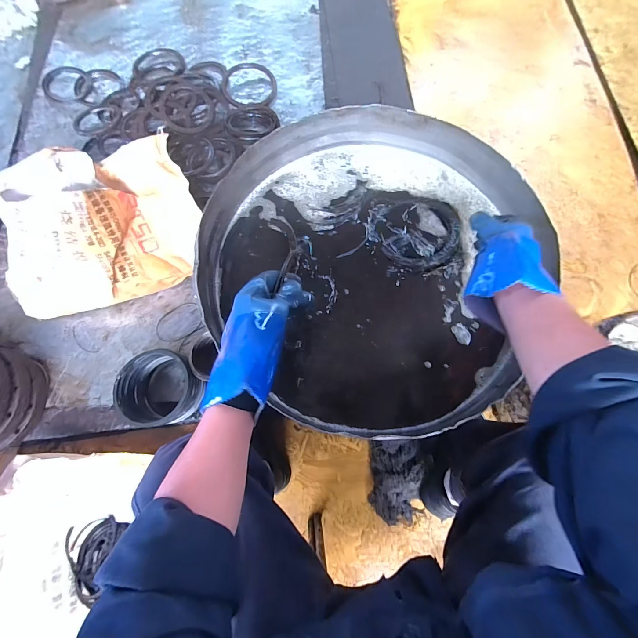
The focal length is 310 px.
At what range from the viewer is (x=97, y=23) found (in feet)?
3.22

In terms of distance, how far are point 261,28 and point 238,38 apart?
8.5 centimetres

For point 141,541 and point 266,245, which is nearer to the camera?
point 141,541

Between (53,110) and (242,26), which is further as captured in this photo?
(242,26)

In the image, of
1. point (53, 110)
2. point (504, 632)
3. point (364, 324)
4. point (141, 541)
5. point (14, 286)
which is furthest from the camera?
point (53, 110)

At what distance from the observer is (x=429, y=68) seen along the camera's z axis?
1003 millimetres

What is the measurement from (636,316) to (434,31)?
109.2cm

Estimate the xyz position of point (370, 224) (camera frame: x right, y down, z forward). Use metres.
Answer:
(0.097, -0.177, 0.581)

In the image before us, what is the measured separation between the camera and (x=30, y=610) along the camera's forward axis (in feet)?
1.95

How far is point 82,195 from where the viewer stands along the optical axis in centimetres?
60.4

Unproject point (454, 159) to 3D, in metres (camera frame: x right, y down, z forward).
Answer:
(0.252, -0.297, 0.575)

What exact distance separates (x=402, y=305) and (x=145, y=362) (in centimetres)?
55.0

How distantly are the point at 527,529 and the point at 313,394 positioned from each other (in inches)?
12.34

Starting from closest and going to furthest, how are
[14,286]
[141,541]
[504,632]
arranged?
1. [504,632]
2. [141,541]
3. [14,286]

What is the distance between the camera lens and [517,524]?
0.34 meters

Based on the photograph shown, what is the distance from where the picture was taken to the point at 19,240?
2.218 ft

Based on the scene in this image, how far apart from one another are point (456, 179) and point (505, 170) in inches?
3.58

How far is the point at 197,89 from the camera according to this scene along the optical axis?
885 mm

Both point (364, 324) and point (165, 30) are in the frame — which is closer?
point (364, 324)

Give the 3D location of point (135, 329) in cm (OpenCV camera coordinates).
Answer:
(-47.1, 2.8, 79.5)

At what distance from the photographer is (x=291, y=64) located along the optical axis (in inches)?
38.46

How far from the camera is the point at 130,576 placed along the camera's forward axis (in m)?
0.24

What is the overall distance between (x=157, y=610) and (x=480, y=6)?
165.1cm
